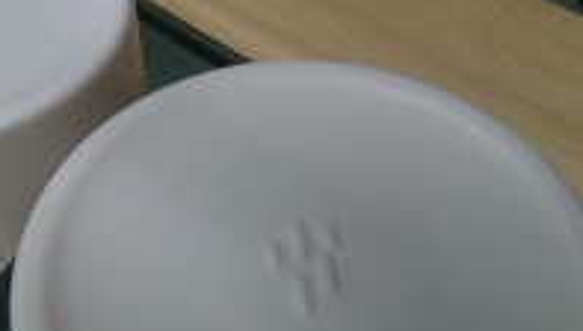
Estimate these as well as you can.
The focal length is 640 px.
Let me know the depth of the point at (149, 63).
approximately 29 cm
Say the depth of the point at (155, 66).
approximately 29 cm
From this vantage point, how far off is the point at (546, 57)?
approximately 33 cm
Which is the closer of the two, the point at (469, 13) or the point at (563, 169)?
the point at (563, 169)
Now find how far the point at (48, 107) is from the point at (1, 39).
approximately 2 cm
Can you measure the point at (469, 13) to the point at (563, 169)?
approximately 10 cm
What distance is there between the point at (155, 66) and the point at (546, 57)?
approximately 18 cm
